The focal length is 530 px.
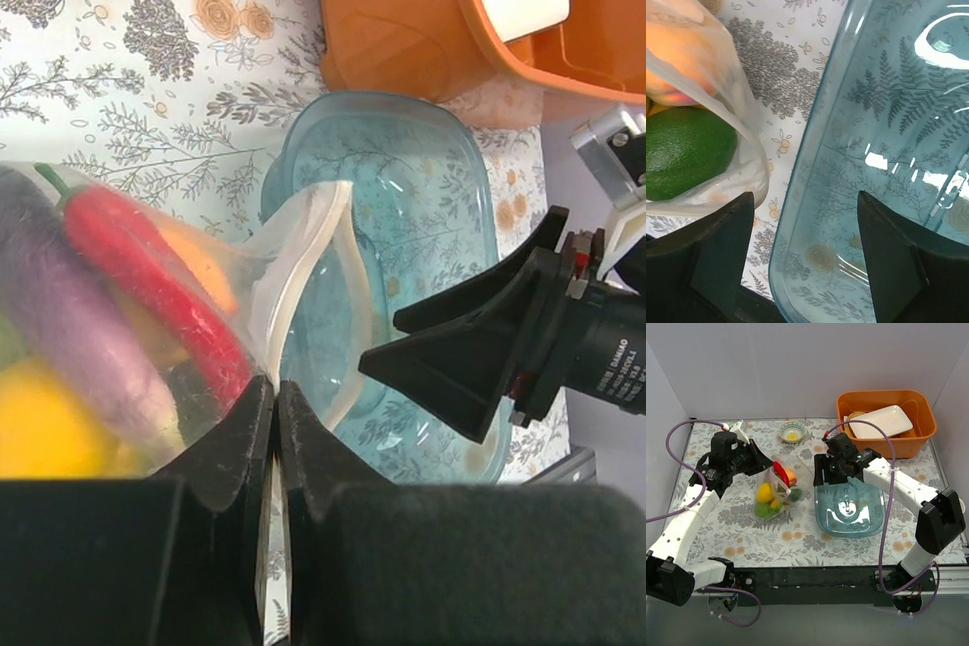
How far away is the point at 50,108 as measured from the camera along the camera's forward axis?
331 millimetres

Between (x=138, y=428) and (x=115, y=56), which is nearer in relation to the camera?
(x=138, y=428)

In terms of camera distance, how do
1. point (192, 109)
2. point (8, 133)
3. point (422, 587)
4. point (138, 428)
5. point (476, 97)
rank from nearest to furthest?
point (422, 587), point (138, 428), point (8, 133), point (192, 109), point (476, 97)

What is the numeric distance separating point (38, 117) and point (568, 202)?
2.309 feet

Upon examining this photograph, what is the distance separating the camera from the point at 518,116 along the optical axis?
582mm

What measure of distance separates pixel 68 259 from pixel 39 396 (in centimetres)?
5.9

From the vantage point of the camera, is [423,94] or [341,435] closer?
[423,94]

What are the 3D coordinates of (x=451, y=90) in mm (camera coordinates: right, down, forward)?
(105, -191, 443)

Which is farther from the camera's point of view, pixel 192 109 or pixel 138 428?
pixel 192 109

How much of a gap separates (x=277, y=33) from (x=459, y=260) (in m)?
0.311

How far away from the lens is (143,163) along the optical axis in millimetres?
372

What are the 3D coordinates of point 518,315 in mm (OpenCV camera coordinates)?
(89, -3, 249)

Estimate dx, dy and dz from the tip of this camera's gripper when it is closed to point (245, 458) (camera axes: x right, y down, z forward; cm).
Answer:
(0.1, 0.3, -6.1)

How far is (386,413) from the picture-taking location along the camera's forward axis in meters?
0.534

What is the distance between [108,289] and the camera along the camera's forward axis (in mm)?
217

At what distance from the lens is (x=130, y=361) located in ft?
0.685

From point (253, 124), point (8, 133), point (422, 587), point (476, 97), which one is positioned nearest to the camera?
point (422, 587)

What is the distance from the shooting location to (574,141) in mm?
234

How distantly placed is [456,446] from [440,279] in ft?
0.615

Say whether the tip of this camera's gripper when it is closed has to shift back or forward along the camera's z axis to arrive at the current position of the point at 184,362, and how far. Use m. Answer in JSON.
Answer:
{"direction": "forward", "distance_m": 0.071}

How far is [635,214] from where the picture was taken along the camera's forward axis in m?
0.233

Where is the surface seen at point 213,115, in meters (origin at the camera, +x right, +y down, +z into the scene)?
(-0.087, -0.164, 0.411)

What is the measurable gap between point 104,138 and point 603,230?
0.310m

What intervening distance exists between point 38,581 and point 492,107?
0.569 metres

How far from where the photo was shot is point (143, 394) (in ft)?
0.680

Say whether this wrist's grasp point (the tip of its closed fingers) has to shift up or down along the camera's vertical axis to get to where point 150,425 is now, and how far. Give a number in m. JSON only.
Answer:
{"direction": "down", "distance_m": 0.022}

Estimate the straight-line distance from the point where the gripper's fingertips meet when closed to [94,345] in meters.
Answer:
0.099
